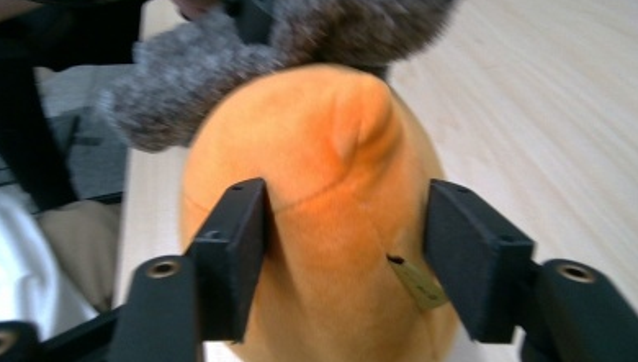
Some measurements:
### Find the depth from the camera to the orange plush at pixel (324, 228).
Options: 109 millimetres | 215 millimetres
109 millimetres

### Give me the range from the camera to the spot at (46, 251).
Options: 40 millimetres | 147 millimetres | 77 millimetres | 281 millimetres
281 millimetres

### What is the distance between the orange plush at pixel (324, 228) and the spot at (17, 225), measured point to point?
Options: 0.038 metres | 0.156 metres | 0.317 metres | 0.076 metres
0.317 metres

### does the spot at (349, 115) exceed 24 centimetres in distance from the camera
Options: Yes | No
No

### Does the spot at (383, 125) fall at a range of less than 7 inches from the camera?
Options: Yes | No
Yes

